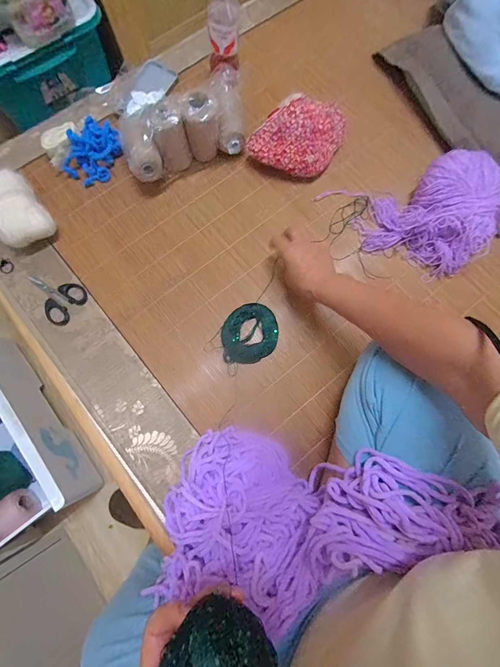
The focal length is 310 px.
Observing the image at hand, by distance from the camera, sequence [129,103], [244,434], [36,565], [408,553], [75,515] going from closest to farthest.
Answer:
[408,553] < [244,434] < [129,103] < [36,565] < [75,515]

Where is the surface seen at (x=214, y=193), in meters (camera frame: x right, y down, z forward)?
(-0.070, -0.271, 0.600)

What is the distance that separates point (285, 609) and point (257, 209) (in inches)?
23.54

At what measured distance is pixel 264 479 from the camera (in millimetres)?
446

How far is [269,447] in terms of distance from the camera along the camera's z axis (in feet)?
1.588

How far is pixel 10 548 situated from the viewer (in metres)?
0.774

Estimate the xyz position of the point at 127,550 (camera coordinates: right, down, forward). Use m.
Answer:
(-0.362, 0.637, 0.909)

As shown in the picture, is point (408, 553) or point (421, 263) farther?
point (421, 263)

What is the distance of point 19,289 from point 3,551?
67.1 centimetres

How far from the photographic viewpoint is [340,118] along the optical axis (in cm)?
58.0

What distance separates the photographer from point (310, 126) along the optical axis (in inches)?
21.48

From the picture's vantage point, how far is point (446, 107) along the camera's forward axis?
0.598 meters

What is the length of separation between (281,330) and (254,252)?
154mm

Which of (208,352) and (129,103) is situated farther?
(129,103)

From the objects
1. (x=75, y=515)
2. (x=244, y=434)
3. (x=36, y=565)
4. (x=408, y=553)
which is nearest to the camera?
(x=408, y=553)

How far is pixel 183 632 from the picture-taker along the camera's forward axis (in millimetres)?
216

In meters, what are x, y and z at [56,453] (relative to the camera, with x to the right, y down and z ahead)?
(-0.512, 0.318, 0.818)

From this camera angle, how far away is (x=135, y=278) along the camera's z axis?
56.4cm

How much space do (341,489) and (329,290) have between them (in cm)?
25.0

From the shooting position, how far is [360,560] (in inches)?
12.85

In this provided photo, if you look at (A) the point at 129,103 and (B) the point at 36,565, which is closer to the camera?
(A) the point at 129,103

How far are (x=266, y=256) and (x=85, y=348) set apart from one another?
1.170 ft

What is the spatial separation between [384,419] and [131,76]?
803 mm
